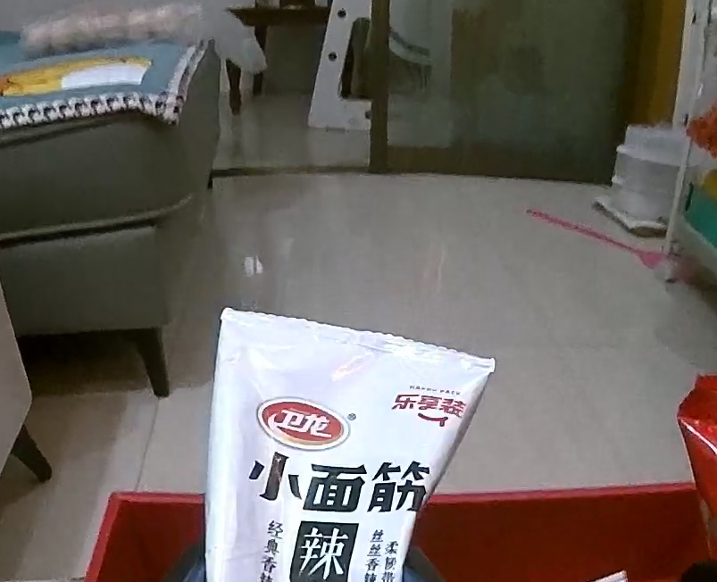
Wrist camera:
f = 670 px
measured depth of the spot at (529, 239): 1.37 meters
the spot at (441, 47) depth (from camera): 1.67 meters
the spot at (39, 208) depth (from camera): 0.66 meters
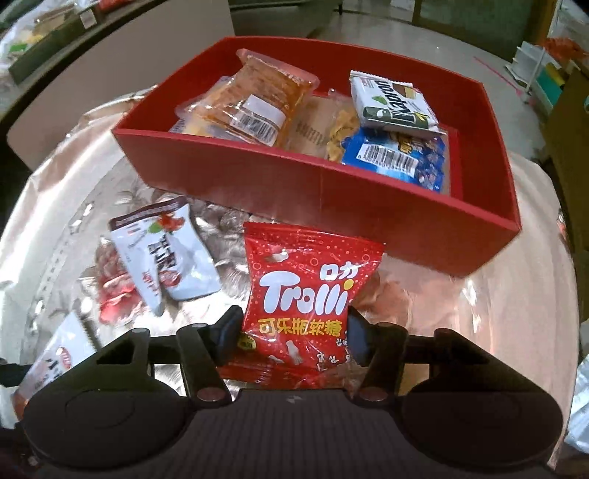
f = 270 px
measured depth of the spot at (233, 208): 0.20 meters
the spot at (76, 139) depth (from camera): 0.24 meters
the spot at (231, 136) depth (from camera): 0.18 meters
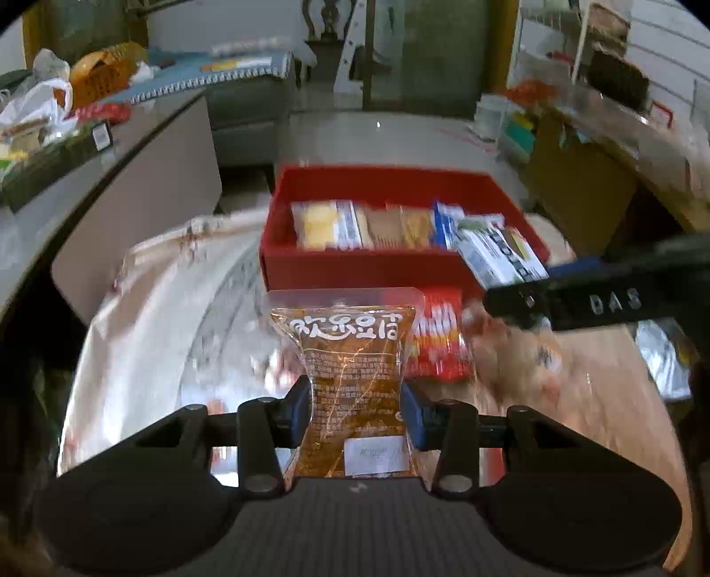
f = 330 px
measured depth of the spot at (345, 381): 0.14 meters
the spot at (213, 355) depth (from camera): 0.28 meters
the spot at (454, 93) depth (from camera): 1.55 meters
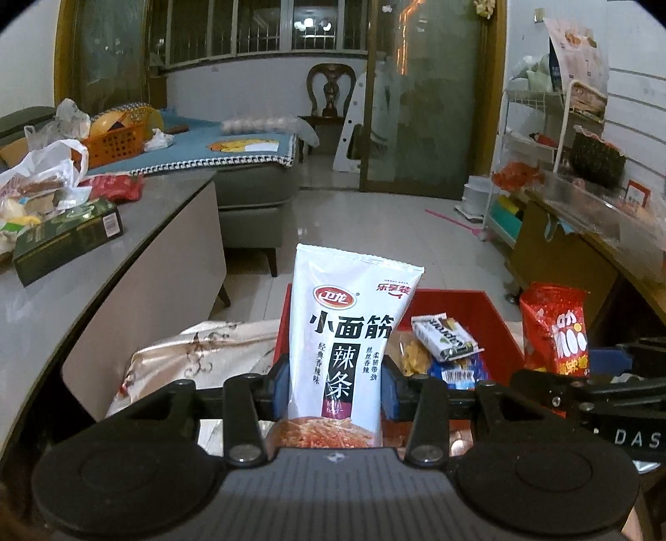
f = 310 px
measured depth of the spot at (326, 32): 2.18 meters
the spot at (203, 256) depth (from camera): 0.63 meters
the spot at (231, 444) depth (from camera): 0.06 meters
